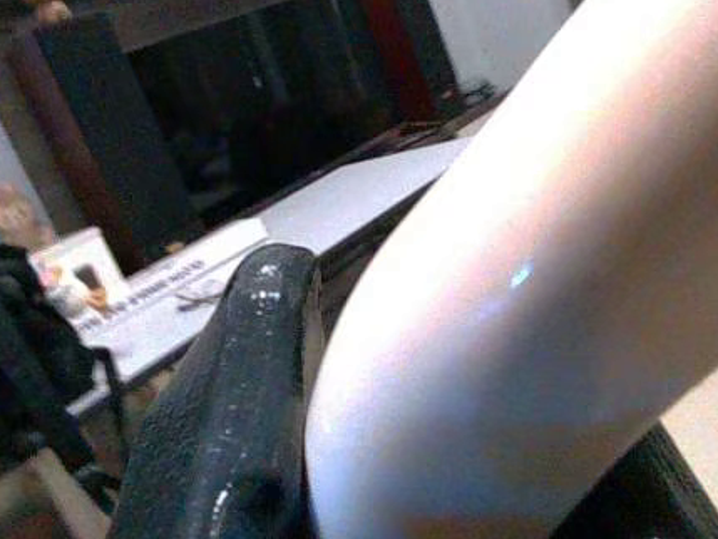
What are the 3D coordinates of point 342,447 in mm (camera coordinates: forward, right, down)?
(60, -2, 15)

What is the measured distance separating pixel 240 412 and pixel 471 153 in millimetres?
32

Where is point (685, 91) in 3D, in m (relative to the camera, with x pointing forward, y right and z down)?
(0.054, 0.026, -0.014)

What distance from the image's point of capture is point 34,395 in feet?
2.952

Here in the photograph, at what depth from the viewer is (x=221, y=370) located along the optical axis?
64 millimetres

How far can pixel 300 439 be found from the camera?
6.2 centimetres

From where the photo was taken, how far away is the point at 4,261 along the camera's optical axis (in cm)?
94.0

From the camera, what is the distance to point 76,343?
104.6 cm

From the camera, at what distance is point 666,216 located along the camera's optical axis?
0.185 feet

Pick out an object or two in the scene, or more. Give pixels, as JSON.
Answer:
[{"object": "broom handle", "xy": [571, 201]}]

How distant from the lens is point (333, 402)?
0.205 ft

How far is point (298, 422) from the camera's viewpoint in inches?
2.49
